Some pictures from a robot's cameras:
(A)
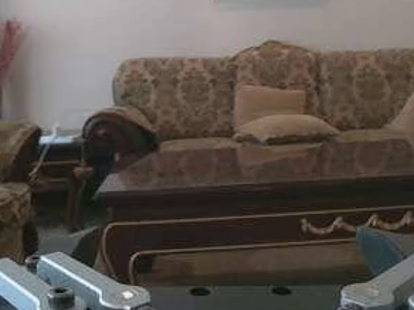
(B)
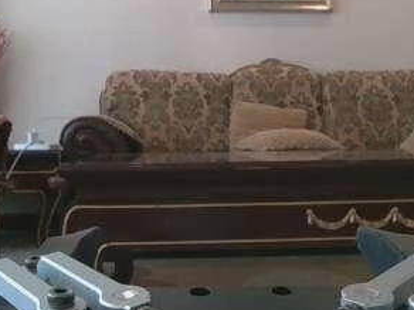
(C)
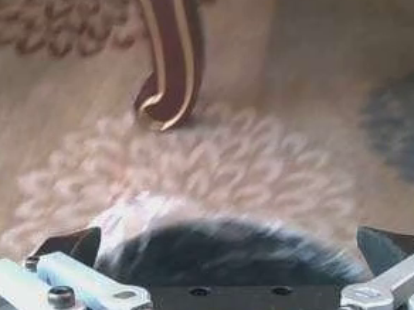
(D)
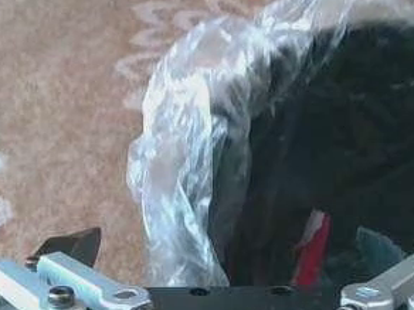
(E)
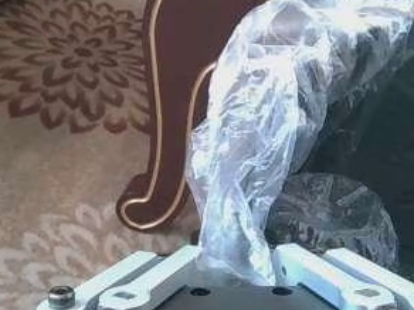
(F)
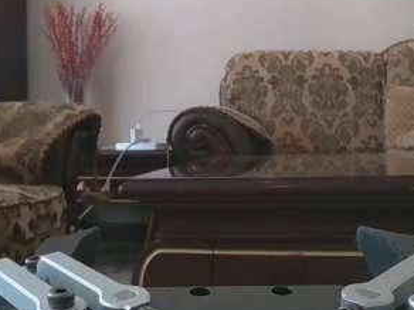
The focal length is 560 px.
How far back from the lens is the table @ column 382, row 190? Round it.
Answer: That's 0.7 metres.
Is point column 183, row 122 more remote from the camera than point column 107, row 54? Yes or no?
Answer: No
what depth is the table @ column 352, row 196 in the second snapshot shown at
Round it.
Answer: The depth is 1.4 metres.
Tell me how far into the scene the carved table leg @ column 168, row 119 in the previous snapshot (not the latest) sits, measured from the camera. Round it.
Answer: Around 0.7 metres.
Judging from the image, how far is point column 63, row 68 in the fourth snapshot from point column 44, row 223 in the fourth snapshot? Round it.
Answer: Best guess: 0.2 metres.
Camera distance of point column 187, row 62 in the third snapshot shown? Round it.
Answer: Maybe 0.8 metres.
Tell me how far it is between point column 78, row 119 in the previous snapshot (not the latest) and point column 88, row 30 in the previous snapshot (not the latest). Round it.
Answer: Estimated: 0.4 metres.
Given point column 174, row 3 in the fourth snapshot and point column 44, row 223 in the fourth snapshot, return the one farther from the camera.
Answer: Point column 174, row 3 in the fourth snapshot is further.
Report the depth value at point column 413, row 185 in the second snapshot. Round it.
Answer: The camera is 1.4 metres from point column 413, row 185 in the second snapshot.
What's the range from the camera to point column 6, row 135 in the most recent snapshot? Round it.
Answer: 1.5 metres.
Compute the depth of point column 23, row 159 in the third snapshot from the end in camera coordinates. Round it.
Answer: The depth is 0.5 metres.
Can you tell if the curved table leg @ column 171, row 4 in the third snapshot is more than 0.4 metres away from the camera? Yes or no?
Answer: Yes
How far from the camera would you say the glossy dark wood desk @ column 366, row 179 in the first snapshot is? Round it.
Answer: 1.7 metres.
